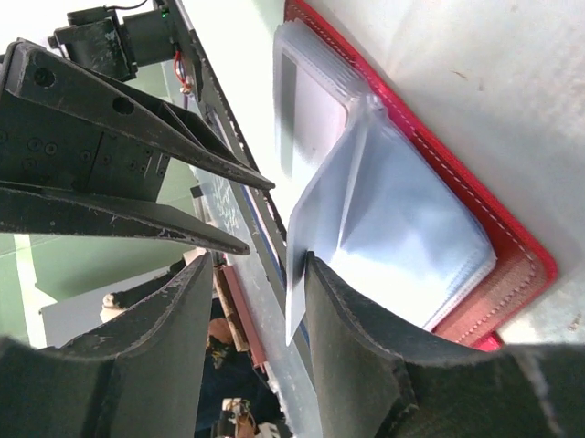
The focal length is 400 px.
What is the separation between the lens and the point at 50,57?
15.3 cm

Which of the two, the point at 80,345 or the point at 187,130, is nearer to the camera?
the point at 80,345

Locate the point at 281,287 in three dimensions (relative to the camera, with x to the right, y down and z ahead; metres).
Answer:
(-0.012, 0.070, 0.403)

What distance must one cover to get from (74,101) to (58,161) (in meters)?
0.036

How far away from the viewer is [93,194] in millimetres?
193

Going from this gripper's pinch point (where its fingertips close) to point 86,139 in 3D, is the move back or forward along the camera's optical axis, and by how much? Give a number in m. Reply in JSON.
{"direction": "forward", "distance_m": 0.040}

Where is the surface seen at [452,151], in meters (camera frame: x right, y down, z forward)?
(0.048, -0.021, 0.123)

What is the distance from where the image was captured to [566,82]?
0.283 feet

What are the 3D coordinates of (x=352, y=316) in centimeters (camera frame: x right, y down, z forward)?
(1.3, 2.2, 8.9)

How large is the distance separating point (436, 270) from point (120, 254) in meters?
2.108

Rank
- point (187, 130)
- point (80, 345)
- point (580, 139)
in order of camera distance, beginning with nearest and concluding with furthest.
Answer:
point (80, 345)
point (580, 139)
point (187, 130)

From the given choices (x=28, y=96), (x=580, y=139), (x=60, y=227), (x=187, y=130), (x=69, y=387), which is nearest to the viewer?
(x=69, y=387)

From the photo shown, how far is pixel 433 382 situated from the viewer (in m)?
0.045

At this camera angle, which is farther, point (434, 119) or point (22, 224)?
point (22, 224)

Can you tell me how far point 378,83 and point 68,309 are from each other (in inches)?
92.70

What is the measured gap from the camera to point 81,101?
16.4cm

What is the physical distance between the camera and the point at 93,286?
214.5 cm

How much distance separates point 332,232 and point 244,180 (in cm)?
5.4

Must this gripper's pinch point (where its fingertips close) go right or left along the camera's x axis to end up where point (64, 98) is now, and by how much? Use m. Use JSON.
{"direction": "left", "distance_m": 0.084}

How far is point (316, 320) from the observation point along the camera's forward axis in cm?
11.6

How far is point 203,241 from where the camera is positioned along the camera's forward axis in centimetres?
19.5

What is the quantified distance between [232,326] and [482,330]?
64.7 centimetres

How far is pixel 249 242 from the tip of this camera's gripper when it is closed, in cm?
35.1

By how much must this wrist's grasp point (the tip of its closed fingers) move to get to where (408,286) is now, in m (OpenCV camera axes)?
(0.057, 0.009, 0.004)

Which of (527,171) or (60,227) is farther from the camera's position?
(60,227)

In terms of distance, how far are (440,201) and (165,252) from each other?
214.9 centimetres

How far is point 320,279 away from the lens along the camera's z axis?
11.6cm
